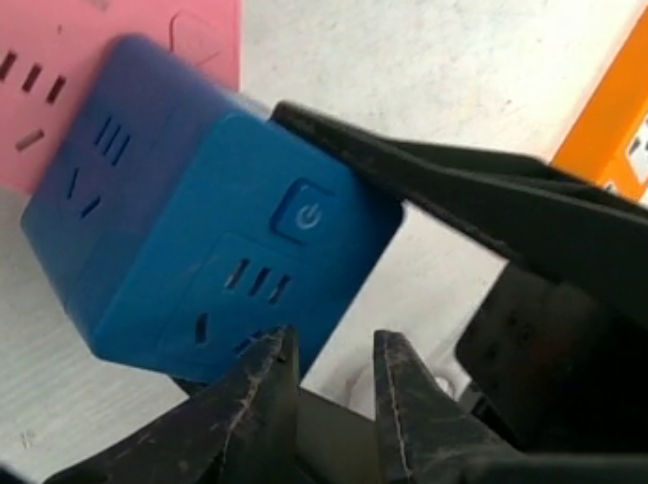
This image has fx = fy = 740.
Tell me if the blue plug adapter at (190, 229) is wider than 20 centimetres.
no
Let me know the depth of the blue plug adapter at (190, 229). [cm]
15.0 centimetres
